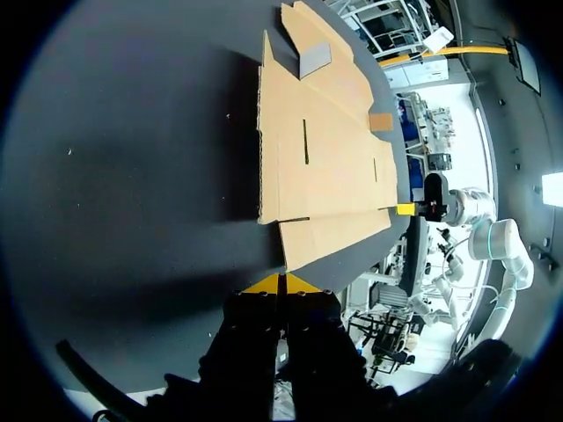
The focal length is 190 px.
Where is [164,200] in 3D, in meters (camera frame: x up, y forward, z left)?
(0.003, 0.083, 0.062)

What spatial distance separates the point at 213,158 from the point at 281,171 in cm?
5.1

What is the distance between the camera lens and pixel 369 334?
6.993 feet

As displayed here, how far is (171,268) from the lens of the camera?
0.084 meters

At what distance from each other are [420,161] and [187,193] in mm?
4584

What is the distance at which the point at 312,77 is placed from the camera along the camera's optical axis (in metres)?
0.172

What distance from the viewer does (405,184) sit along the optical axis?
1.711ft

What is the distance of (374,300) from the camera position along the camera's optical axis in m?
1.543

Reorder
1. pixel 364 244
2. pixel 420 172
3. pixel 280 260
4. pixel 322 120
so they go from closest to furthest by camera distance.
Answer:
1. pixel 280 260
2. pixel 322 120
3. pixel 364 244
4. pixel 420 172

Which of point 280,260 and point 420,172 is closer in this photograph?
point 280,260

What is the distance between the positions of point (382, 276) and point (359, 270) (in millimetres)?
1383

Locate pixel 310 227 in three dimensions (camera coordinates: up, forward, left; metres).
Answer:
(-0.018, 0.157, -0.023)

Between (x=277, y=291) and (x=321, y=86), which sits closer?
(x=277, y=291)

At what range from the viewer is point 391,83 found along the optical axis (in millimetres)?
2994

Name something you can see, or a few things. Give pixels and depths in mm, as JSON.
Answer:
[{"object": "box", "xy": [321, 149], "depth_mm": 174}]

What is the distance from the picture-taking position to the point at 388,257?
1.874 metres

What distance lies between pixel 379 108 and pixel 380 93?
0.098m

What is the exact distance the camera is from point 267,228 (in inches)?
5.15
